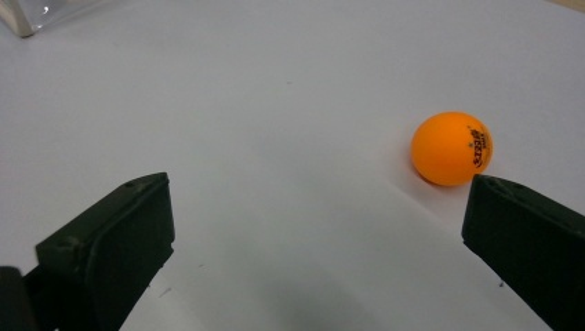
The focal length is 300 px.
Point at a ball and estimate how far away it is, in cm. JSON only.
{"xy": [453, 148], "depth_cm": 14.7}
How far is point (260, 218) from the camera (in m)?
0.161
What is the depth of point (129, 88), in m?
0.212
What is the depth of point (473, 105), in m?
0.206
